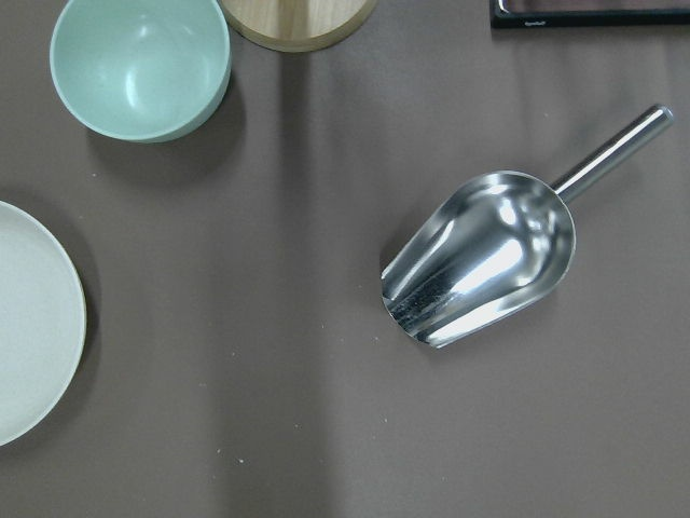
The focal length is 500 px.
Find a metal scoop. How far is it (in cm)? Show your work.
Pixel: (485, 270)
Opposite edges: (506, 171), (564, 275)
Apparent size = √((564 − 506)² + (275 − 171)²) = 119 px
Actual size ≈ 8.6 cm
Depth = focal length × actual size / apparent size = 500 × 8.6 / 119 = 36.1 cm
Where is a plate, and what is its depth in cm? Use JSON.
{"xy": [28, 324], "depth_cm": 40.8}
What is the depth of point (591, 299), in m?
0.39
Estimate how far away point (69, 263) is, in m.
0.39
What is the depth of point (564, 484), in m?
0.38
